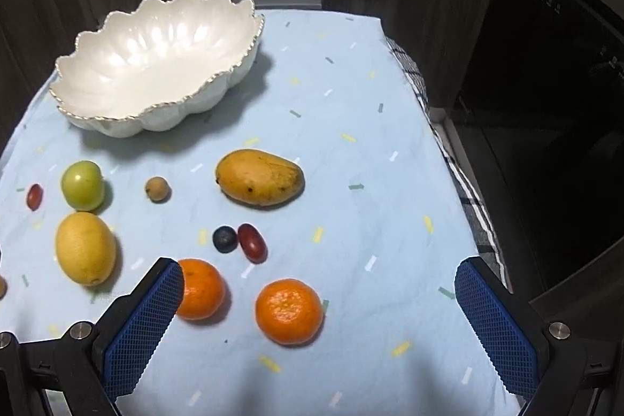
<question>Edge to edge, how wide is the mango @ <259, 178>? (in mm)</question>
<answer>The mango @ <259, 178>: about 48 mm.</answer>
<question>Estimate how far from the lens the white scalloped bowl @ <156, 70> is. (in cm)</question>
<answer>Roughly 40.6 cm from the viewpoint.</answer>
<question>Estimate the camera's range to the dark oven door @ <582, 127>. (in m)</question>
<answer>Its depth is about 0.423 m.</answer>
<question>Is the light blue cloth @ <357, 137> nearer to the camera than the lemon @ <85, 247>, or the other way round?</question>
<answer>the lemon</answer>
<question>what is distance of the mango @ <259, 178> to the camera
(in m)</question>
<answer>Estimated at 0.265 m.</answer>
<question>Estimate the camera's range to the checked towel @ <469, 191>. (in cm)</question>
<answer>Its depth is about 30.2 cm.</answer>
